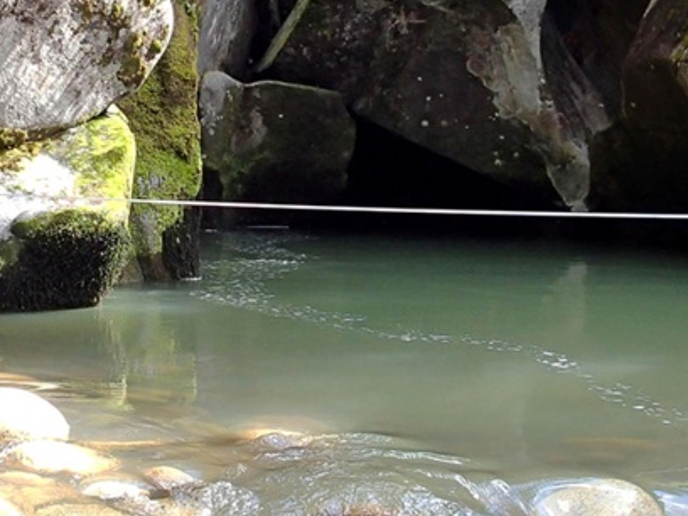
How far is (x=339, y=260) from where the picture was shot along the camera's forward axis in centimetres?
1569

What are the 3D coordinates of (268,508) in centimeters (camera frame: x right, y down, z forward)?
(-27, 93, 514)

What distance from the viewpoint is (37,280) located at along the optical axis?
1029cm

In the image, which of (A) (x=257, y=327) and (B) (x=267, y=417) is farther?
(A) (x=257, y=327)

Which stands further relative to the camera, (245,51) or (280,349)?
(245,51)

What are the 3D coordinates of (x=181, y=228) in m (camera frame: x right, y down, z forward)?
(-1.56, -0.30, 13.45)

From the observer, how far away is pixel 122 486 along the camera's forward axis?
533 centimetres

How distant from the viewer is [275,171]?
64.5 ft

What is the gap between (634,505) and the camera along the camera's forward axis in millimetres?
4976

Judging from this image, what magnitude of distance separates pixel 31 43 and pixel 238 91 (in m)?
9.49

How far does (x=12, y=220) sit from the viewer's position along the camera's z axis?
9.96 meters

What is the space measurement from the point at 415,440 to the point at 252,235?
13.6 m

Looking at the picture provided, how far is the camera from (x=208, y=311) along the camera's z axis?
10.9m

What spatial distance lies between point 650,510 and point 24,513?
88.2 inches

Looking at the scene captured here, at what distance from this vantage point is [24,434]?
6019 millimetres

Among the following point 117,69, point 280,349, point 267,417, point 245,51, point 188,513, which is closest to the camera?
point 188,513

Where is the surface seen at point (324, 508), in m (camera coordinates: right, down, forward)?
(-0.06, 0.93, 5.10)

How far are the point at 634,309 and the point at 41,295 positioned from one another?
4.95 metres

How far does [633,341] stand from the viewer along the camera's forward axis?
9633mm

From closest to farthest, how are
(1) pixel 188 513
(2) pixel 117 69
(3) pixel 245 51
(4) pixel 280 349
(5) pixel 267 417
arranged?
(1) pixel 188 513
(5) pixel 267 417
(4) pixel 280 349
(2) pixel 117 69
(3) pixel 245 51

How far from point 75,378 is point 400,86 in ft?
39.0

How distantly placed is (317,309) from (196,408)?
4.32m
